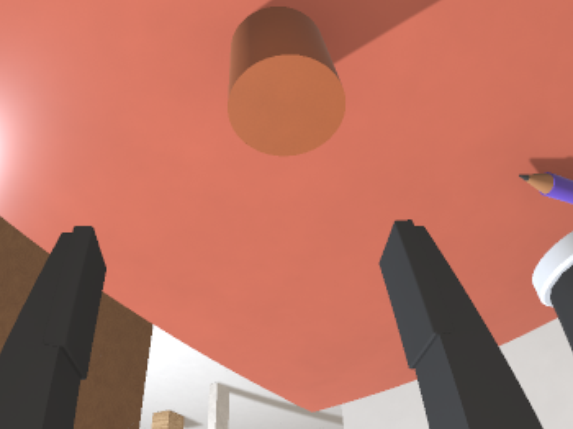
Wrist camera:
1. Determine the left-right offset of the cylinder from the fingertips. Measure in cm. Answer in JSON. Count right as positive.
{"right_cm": 1.4}
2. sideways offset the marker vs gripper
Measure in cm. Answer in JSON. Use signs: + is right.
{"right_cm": 21.0}
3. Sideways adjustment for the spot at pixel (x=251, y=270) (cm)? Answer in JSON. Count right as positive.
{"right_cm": 1.1}
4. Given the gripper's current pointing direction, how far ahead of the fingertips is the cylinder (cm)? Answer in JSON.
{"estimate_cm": 4.9}
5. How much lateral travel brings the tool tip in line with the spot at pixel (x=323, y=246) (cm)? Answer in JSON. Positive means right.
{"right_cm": 5.5}
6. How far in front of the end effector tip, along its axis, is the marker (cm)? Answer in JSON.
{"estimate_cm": 7.6}
